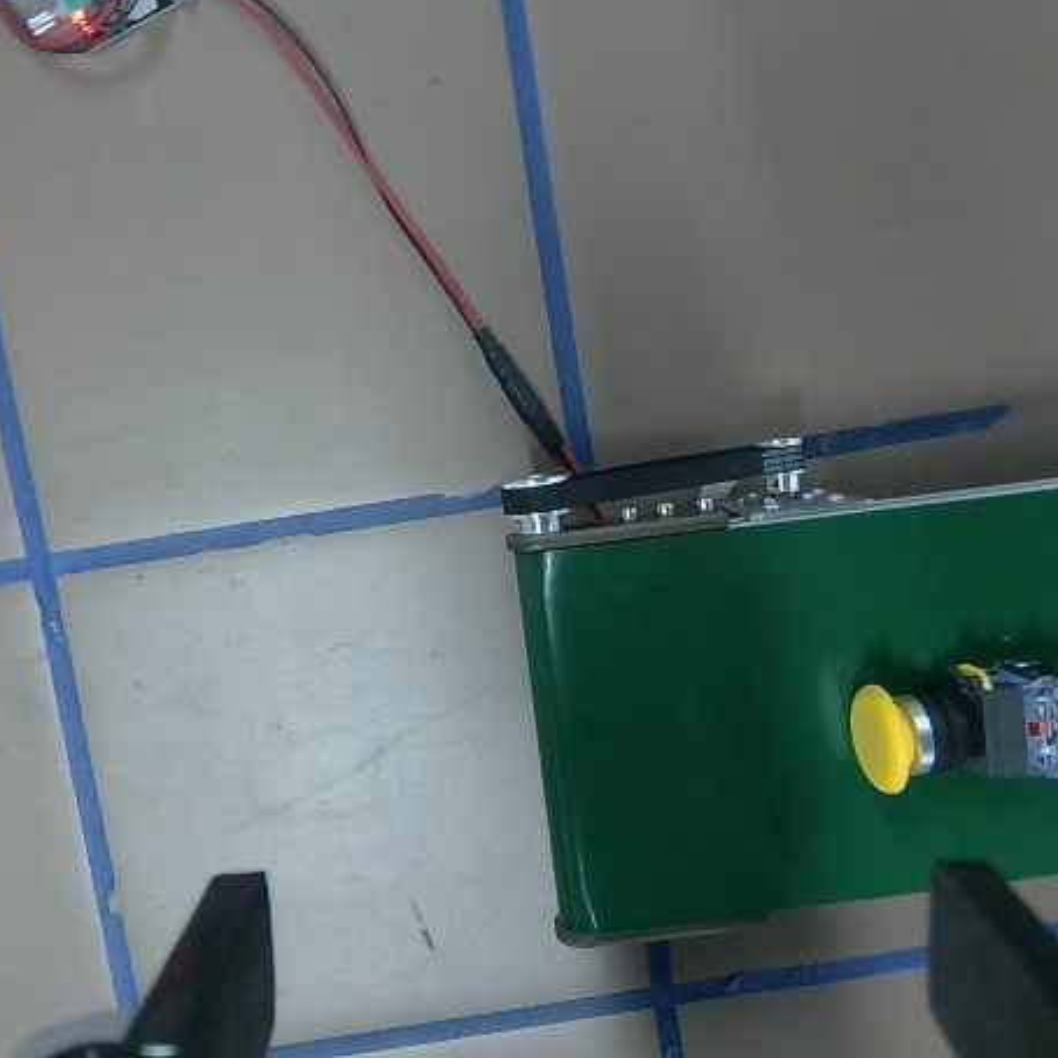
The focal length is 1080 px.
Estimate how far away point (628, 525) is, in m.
0.401
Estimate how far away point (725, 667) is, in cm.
40.6
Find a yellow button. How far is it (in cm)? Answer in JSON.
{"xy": [886, 744], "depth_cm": 39.8}
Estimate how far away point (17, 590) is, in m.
0.475
